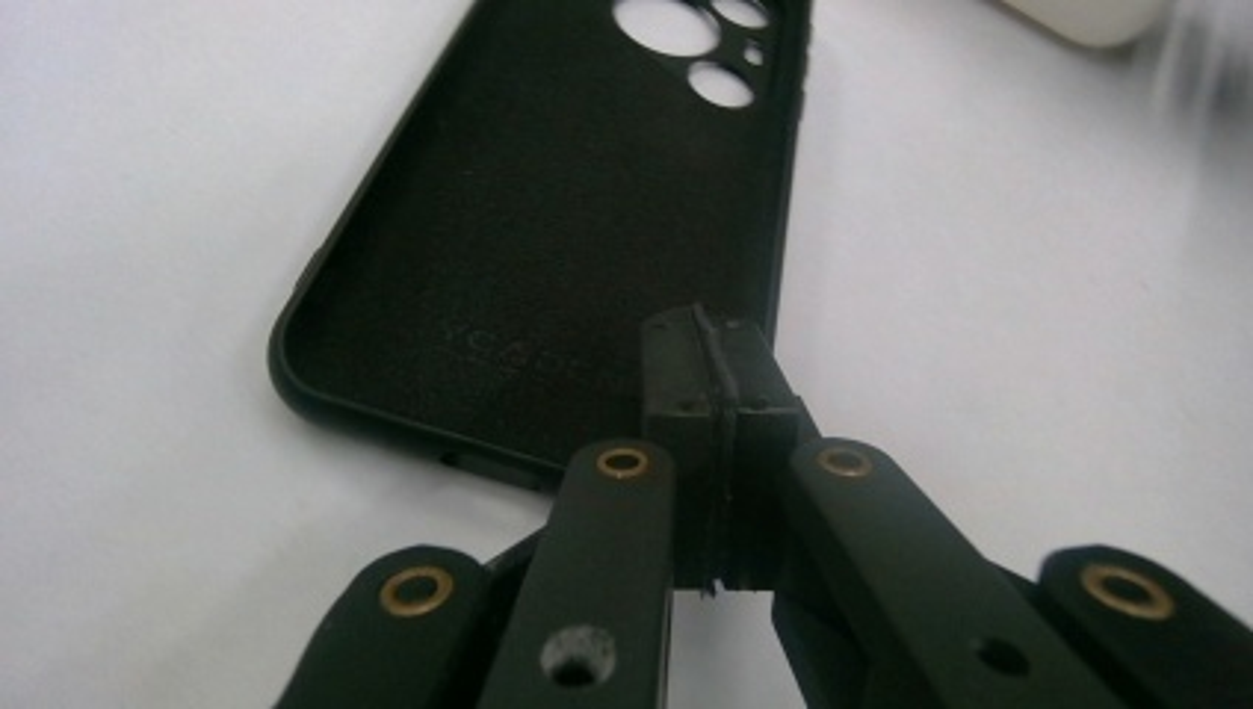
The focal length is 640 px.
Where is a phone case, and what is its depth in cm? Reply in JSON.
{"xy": [568, 208], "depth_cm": 12.4}
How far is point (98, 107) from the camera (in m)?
0.118
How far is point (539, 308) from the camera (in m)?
0.108
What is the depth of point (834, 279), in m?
0.139
